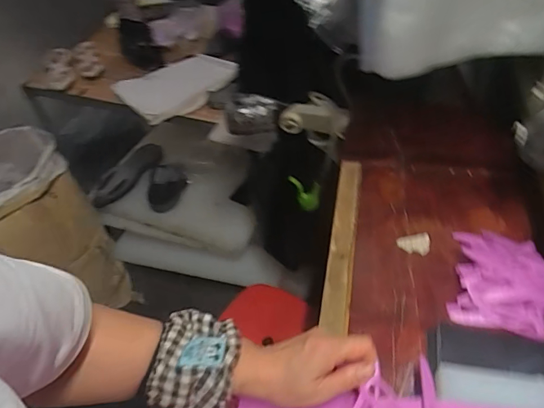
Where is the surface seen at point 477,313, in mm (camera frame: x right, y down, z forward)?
(240, 127, 477)

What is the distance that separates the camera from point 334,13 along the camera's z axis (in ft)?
2.63

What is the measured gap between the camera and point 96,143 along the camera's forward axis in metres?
2.02

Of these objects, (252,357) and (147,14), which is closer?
(252,357)

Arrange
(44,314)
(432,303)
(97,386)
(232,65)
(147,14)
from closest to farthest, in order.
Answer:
(44,314)
(97,386)
(432,303)
(232,65)
(147,14)

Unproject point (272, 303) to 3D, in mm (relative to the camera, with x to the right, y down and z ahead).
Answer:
(4, 249, 1071)

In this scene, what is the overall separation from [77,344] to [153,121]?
0.88 m

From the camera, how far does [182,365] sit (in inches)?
14.55

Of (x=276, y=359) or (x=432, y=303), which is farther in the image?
(x=432, y=303)

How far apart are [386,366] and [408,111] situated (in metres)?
0.55

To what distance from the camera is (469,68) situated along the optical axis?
2.463 feet

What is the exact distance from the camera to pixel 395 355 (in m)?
0.46

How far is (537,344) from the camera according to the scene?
44.7 centimetres

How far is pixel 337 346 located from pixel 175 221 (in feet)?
3.92

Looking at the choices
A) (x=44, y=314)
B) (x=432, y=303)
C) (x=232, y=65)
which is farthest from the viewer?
(x=232, y=65)

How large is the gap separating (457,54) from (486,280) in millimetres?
285

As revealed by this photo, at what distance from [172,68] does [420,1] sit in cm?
97.0

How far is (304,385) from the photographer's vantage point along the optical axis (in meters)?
0.38

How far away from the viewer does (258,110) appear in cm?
83.6

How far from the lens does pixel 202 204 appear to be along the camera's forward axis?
1507 millimetres

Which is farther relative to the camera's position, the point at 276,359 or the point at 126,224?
the point at 126,224

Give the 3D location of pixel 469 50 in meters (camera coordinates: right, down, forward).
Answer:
(0.253, -0.196, 0.517)

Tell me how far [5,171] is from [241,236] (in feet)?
2.45
